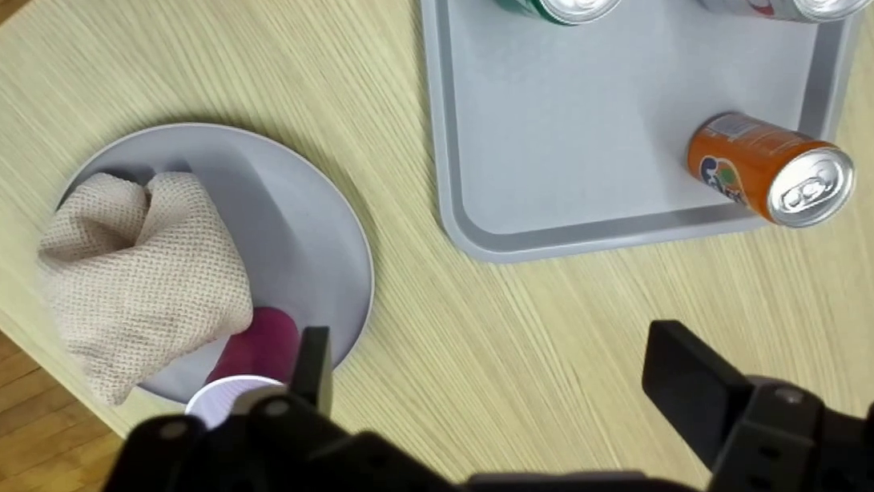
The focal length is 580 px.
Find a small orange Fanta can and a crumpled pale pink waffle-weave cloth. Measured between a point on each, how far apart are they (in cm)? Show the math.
Small orange Fanta can: at (771, 169), depth ≈ 37.1 cm
Crumpled pale pink waffle-weave cloth: at (146, 288), depth ≈ 40.5 cm
Offset in the image plane ≈ 41.7 cm
Depth offset = 40.5 - 37.1 = 3.4 cm
Total distance = √(offset in the image plane² + depth offset²) = √(41.7² + 3.4²) = 41.8 cm
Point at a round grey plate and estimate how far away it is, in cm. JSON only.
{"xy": [324, 248], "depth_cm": 48.7}
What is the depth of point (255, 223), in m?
0.475
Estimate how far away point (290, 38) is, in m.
0.417
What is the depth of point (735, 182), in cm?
40.1
